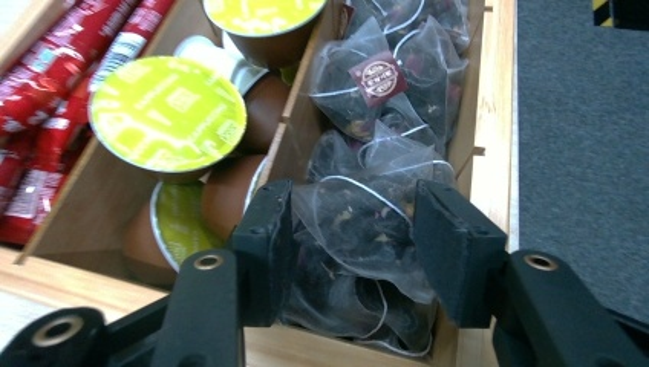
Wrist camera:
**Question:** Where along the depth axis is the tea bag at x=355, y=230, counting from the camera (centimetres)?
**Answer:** 10.9 centimetres

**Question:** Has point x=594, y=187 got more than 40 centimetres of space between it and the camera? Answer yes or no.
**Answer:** yes

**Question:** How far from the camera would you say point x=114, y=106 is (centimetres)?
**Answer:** 11.6 centimetres

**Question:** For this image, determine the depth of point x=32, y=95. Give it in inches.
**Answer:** 5.5 inches

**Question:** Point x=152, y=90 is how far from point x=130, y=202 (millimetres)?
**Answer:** 54 millimetres

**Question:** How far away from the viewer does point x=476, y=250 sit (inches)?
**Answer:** 2.6 inches

